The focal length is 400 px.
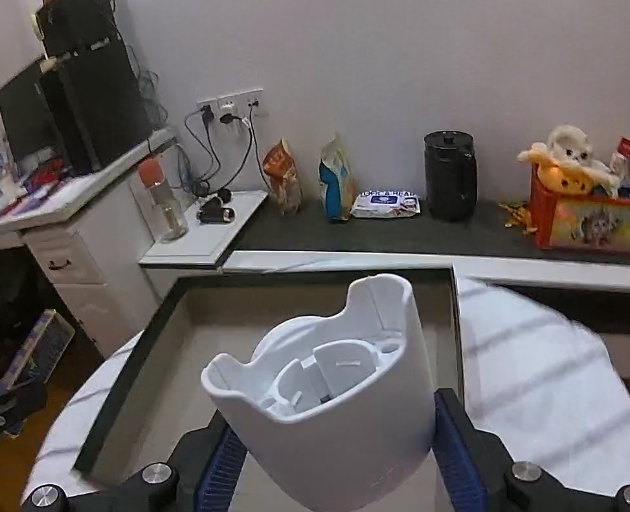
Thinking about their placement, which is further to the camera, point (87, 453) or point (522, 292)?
point (522, 292)

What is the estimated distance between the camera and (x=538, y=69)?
840 mm

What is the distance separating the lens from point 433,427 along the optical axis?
0.096m

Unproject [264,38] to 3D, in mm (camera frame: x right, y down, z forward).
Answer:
(-152, -631, 1028)

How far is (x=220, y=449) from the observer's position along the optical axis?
8.2 cm

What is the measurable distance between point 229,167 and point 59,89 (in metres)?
0.632

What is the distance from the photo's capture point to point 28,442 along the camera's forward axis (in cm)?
118.9

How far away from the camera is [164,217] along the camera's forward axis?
3.789 feet

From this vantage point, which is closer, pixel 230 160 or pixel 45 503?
pixel 45 503

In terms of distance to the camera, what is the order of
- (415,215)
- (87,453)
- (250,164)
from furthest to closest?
(250,164) > (415,215) > (87,453)

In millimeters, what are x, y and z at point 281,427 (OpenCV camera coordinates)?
(-7, 35, 78)

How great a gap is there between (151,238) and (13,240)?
495mm

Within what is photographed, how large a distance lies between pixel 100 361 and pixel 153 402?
4.605 feet

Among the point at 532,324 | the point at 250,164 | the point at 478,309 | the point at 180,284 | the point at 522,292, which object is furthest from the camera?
the point at 250,164

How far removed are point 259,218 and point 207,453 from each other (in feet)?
3.918

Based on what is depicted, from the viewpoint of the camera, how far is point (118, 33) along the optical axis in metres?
1.023

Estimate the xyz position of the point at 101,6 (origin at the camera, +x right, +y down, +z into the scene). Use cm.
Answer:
(-66.5, -79.0, 92.9)

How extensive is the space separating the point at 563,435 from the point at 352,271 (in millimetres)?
229

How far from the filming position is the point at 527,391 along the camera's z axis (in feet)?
0.888

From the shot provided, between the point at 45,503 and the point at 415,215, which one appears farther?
the point at 415,215

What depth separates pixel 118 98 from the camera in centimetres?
107.3

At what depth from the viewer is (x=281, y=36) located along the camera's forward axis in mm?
1011

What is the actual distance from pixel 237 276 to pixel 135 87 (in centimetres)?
106.6
